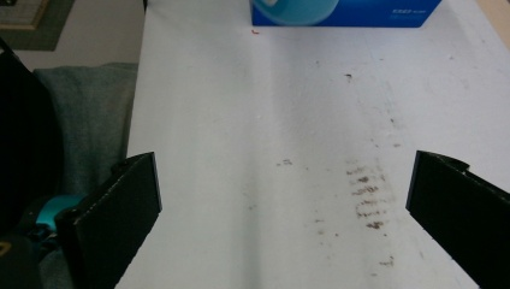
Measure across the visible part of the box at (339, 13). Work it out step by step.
Real span ≈ 24.2 cm
Edge pixels: (251, 13), (430, 13)
Span in pixels = 430 - 251 = 179 px
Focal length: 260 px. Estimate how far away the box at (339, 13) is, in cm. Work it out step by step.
Distance from the camera = focal length × real span / span in pixels = 260 × 24.2 / 179 = 35.2 cm
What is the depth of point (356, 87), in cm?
32.0
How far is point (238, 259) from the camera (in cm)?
22.9
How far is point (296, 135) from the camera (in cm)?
28.7
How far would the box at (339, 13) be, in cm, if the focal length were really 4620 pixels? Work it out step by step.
Distance from the camera = focal length × real span / span in pixels = 4620 × 24.2 / 179 = 624.6 cm
